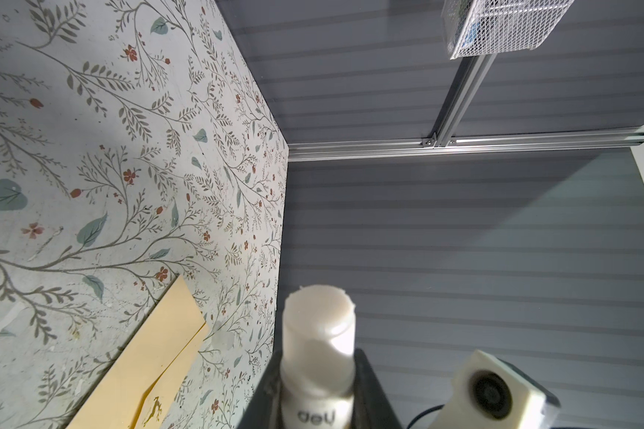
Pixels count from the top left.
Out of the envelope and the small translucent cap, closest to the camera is the small translucent cap.
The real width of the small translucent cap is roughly 2.1 centimetres.
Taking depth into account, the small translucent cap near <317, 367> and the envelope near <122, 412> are 27.9 centimetres apart.
